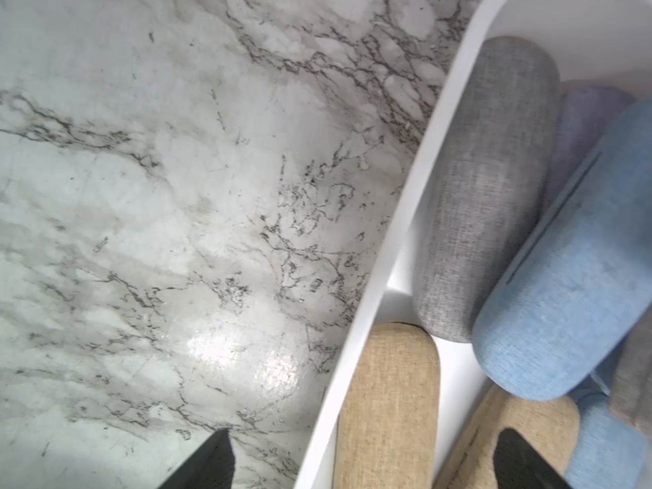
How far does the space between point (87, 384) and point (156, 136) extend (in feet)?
0.476

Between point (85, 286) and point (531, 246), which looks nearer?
point (531, 246)

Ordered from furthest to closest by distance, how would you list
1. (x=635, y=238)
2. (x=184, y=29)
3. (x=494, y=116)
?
(x=184, y=29) → (x=494, y=116) → (x=635, y=238)

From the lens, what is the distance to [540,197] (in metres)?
0.173

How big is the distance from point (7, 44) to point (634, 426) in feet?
1.245

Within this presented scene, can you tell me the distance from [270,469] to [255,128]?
20.7 centimetres

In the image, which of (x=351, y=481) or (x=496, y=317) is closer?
(x=496, y=317)

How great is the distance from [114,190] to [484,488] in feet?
0.890

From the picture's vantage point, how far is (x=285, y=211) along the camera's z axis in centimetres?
20.4

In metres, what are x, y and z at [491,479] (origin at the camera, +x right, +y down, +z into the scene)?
(0.100, 0.133, 0.185)

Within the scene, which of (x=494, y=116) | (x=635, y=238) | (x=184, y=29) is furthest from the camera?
(x=184, y=29)

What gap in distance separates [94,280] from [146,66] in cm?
11.7

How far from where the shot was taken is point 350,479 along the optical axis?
18.1cm

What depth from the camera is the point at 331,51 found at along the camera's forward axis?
0.644 feet

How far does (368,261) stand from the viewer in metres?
0.210

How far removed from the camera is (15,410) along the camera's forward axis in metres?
0.209

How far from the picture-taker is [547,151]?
0.170 metres

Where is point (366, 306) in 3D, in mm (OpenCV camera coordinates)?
(18, 25, 140)

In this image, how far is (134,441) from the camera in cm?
21.5

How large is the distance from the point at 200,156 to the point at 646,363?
0.881 feet

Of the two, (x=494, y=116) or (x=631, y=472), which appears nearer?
(x=494, y=116)

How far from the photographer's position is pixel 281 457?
0.221 m

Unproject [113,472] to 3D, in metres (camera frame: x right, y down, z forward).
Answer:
(-0.133, 0.136, 0.216)
